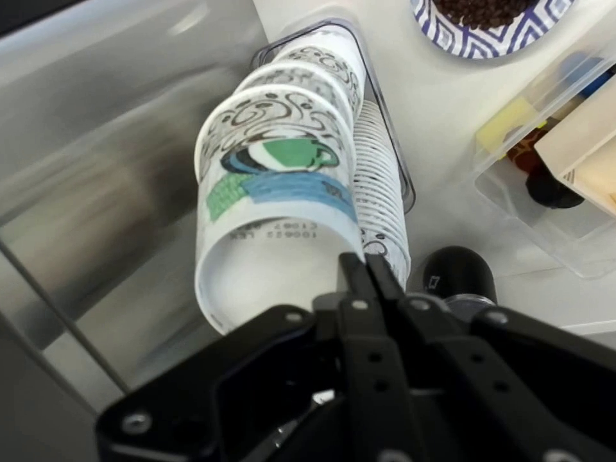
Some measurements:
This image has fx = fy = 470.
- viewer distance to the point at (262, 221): 17.9 cm
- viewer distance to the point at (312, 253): 18.4 cm
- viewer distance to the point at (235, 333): 11.2 cm
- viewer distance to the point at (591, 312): 69.1 cm
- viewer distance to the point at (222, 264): 18.5 cm
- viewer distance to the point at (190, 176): 33.1 cm
